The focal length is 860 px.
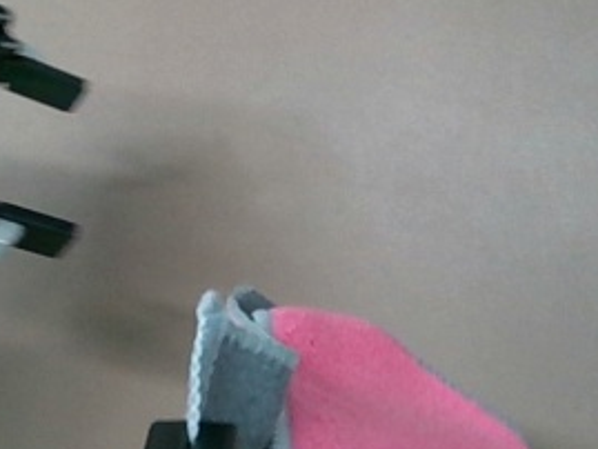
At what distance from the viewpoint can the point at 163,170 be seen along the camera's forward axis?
1.900 ft

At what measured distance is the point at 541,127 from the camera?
49.7cm

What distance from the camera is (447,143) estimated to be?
515 mm

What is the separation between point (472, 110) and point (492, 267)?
0.307 feet

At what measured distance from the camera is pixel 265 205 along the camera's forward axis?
0.550m

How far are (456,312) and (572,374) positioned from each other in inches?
2.73

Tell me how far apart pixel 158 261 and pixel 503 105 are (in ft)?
0.792

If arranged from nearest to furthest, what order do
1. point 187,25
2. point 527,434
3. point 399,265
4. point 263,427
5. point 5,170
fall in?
point 263,427, point 527,434, point 399,265, point 187,25, point 5,170

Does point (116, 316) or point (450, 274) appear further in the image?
point (116, 316)

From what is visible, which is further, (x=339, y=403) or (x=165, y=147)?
(x=165, y=147)

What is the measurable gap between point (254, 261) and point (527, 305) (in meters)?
0.168

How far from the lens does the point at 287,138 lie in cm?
55.0

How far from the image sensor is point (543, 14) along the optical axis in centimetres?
50.3

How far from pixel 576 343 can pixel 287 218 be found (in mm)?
183

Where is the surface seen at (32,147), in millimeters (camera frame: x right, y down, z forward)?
(-196, -57, 620)

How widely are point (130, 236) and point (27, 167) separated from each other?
0.103 metres

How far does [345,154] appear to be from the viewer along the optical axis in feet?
1.757

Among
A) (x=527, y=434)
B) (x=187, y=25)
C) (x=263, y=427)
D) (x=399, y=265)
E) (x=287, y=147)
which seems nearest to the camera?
(x=263, y=427)

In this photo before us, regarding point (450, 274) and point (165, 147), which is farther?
point (165, 147)

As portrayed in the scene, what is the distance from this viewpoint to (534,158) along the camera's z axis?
496 millimetres

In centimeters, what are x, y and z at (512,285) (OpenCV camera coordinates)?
(11.9, 3.3, 49.3)

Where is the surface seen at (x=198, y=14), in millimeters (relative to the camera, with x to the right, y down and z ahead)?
(-69, -145, 583)

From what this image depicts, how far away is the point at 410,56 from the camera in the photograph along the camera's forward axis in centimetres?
52.8
